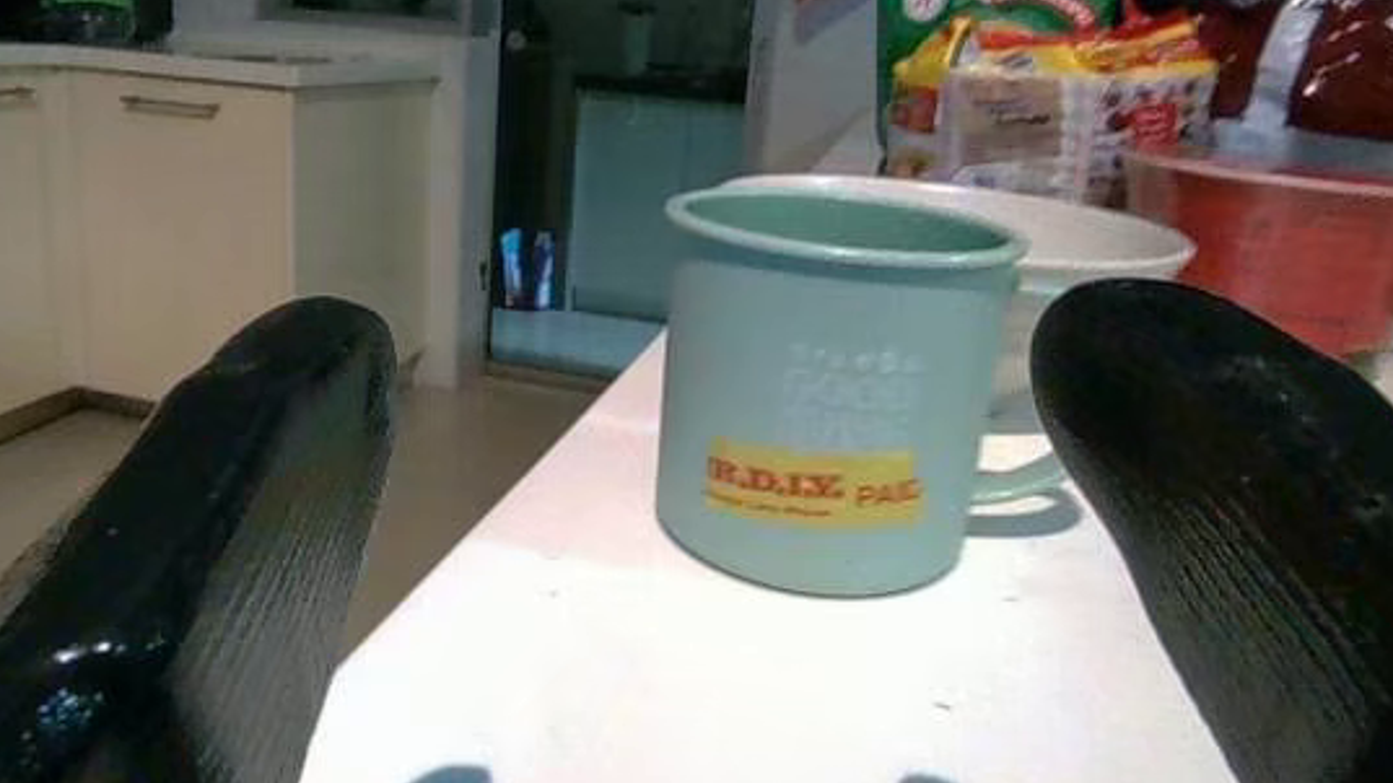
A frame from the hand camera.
> Am I right that the mug is wider than 4.7 cm?
Yes.
> What's the range from the camera to the mug?
22.5 cm.
